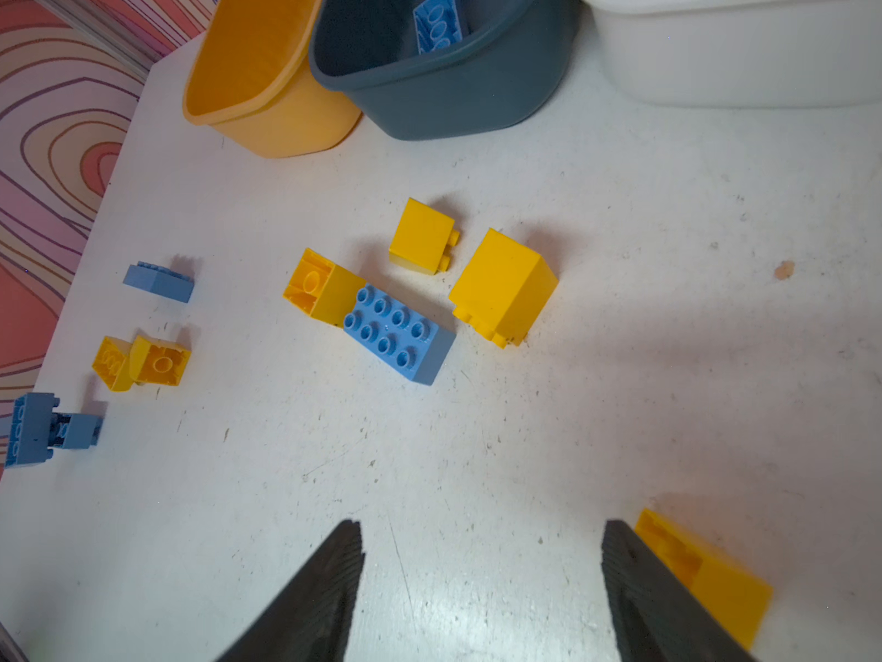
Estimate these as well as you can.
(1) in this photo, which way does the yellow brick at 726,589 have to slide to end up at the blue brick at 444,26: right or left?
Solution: left
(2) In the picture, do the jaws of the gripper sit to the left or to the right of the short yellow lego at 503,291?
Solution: left
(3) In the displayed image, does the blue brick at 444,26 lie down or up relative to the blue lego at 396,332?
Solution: up
